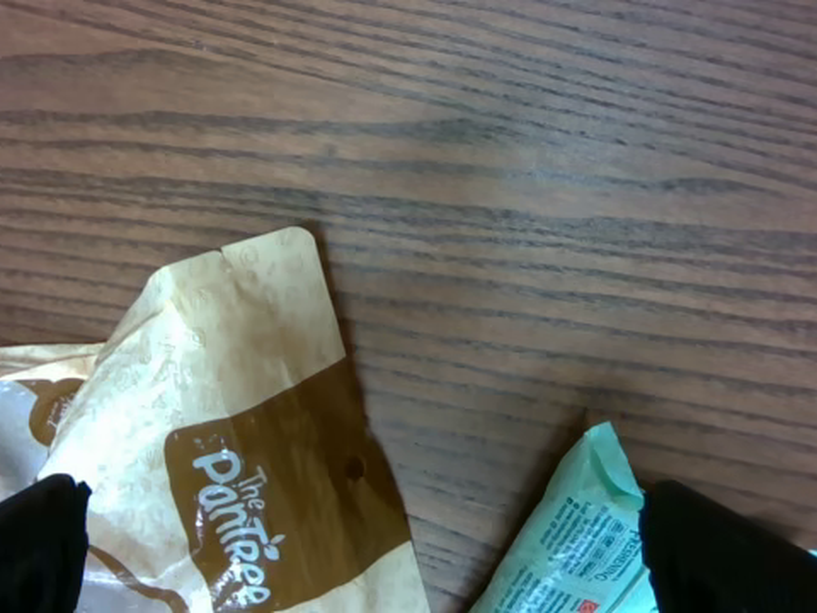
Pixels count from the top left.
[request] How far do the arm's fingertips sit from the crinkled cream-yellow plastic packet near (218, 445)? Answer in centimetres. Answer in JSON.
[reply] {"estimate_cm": 7.4}
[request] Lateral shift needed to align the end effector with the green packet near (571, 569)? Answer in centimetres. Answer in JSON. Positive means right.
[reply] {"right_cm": 5.5}
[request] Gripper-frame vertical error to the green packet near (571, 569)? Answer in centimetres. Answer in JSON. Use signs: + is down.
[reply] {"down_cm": 6.4}
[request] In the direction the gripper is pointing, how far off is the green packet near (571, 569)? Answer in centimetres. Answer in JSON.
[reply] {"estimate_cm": 4.0}
